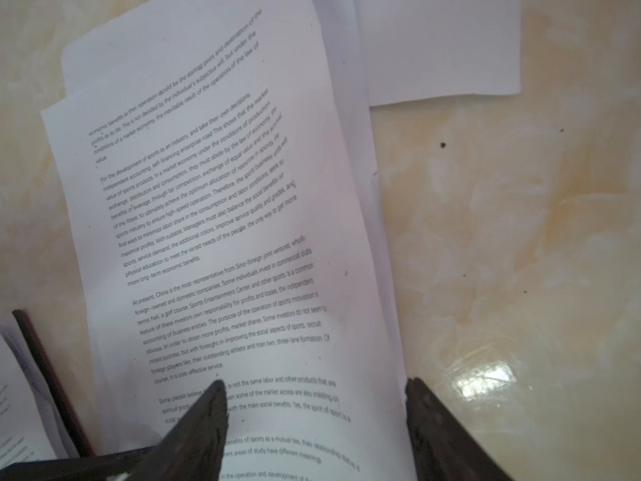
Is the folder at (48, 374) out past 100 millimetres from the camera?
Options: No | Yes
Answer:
Yes
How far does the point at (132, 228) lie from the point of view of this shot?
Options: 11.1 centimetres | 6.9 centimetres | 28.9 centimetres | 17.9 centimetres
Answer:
17.9 centimetres
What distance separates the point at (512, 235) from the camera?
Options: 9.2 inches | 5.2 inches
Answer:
5.2 inches
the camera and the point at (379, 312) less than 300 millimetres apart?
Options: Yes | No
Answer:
Yes
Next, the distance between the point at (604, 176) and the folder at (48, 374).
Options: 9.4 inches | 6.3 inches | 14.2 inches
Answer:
14.2 inches
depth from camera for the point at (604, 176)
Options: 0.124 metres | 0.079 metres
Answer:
0.124 metres
